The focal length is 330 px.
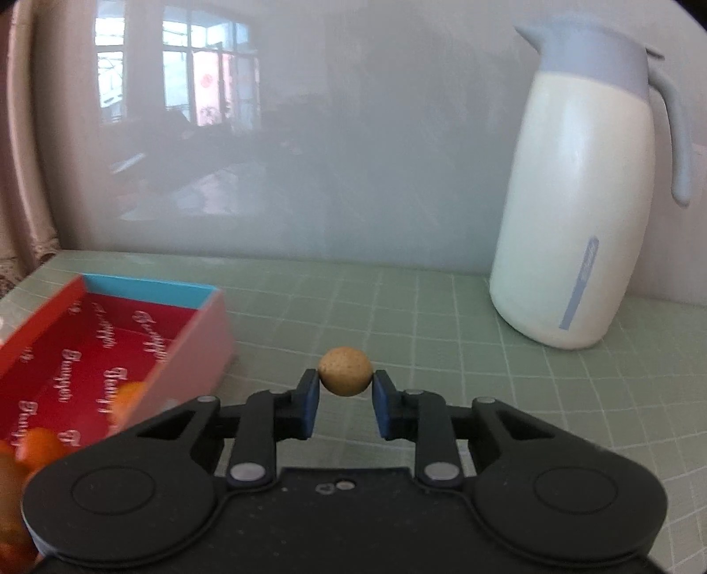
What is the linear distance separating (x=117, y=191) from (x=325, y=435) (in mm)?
483

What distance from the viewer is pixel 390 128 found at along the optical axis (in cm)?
29.9

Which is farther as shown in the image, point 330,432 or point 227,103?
point 227,103

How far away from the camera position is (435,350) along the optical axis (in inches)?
9.68

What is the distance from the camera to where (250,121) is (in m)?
0.322

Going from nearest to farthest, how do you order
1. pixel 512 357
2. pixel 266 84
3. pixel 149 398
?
pixel 149 398 < pixel 512 357 < pixel 266 84

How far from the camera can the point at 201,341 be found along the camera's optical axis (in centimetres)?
19.0

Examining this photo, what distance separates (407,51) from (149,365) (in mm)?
367

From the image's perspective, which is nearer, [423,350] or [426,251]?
[423,350]

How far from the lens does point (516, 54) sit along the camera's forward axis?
223mm

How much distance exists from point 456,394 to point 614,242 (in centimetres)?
16.3

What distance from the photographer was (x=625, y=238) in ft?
0.579

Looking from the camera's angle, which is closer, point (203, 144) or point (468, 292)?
point (468, 292)

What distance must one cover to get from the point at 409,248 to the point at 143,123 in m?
0.397

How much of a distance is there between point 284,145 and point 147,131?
8.45 inches

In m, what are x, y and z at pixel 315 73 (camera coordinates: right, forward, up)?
(-0.032, 0.283, 0.234)

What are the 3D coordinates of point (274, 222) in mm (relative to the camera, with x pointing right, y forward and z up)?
(-87, 384, 93)

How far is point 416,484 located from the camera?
5.4cm

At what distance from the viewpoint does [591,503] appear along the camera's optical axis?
38 millimetres

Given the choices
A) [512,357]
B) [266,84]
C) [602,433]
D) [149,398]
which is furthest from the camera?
[266,84]

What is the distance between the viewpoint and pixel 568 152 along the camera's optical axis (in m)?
0.170

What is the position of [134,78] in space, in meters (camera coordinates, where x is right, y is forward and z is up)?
(-0.292, 0.307, 0.306)

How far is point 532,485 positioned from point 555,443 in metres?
0.017
